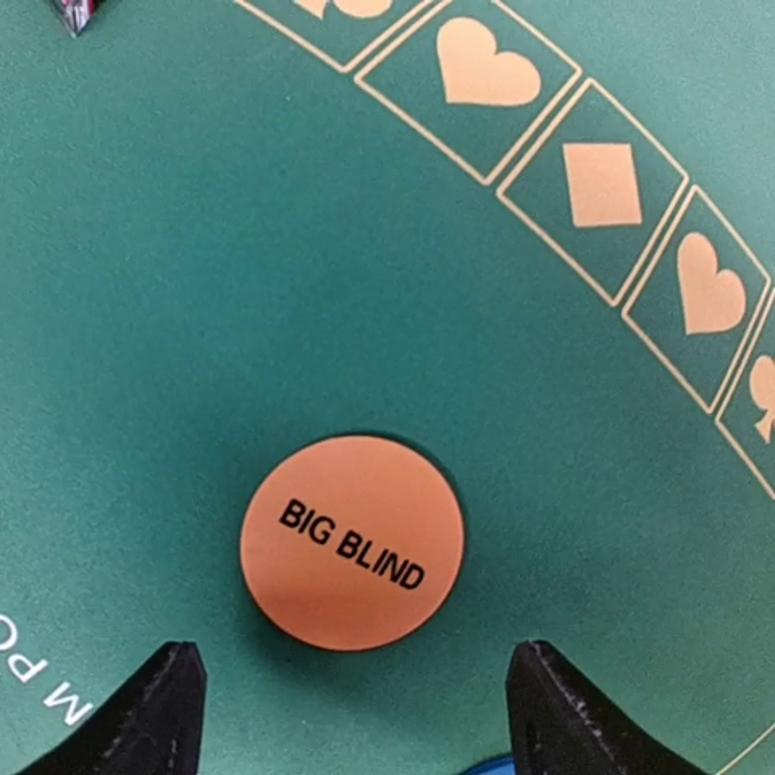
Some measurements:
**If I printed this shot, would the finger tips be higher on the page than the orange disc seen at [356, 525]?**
no

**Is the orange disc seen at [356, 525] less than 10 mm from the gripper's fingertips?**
no

